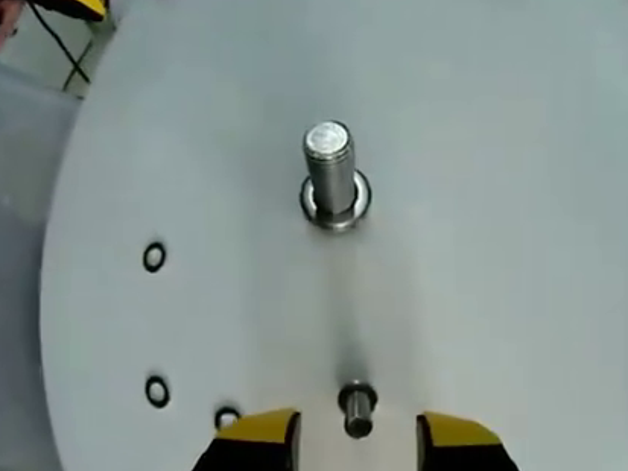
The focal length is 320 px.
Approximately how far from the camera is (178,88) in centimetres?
23.2

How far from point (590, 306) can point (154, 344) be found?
0.26 m

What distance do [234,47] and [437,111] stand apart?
176 millimetres

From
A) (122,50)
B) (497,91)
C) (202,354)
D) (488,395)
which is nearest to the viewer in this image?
(488,395)

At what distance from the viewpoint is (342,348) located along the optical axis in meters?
0.15

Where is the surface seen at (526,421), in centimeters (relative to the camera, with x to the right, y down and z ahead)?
(11.4, 9.8, 12.4)

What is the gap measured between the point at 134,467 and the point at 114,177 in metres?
0.20

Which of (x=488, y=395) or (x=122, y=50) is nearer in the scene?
(x=488, y=395)

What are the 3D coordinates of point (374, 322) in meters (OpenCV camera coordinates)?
(0.030, 0.043, 0.155)

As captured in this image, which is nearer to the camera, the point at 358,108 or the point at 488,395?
the point at 488,395

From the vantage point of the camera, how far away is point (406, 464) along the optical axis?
0.13 m

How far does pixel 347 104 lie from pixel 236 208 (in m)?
0.10

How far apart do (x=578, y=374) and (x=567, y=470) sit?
0.06 meters

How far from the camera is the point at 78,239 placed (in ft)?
0.65

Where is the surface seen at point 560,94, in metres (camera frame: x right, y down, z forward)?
(0.199, -0.127, 0.193)

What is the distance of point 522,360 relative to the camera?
13.7 centimetres

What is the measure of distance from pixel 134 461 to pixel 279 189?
194 mm

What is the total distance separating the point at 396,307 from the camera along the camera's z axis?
0.16m

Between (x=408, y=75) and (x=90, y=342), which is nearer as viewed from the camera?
(x=90, y=342)

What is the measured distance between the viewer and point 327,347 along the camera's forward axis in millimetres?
154

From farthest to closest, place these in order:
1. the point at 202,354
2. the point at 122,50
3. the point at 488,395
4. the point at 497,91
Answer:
the point at 122,50, the point at 497,91, the point at 202,354, the point at 488,395

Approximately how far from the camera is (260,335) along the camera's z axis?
16.0cm

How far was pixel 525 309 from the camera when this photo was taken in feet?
0.48
